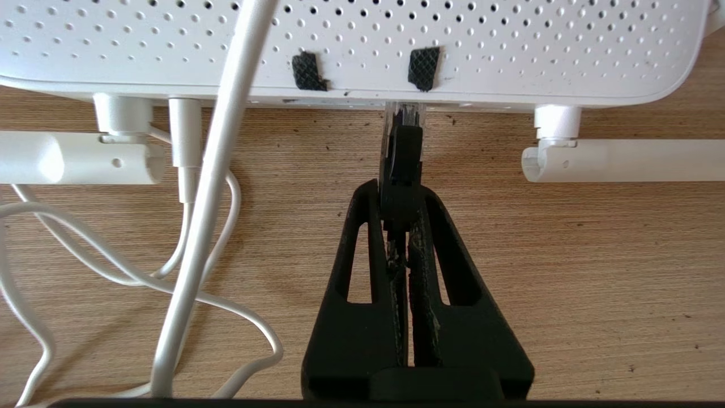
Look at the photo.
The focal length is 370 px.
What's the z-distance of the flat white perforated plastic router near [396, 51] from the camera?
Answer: roughly 97 mm
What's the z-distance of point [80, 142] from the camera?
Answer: roughly 100 mm
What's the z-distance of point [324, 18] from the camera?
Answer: roughly 93 mm
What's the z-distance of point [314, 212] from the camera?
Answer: roughly 138 mm
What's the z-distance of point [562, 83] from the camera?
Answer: roughly 106 mm
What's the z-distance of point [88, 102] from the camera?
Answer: roughly 125 mm
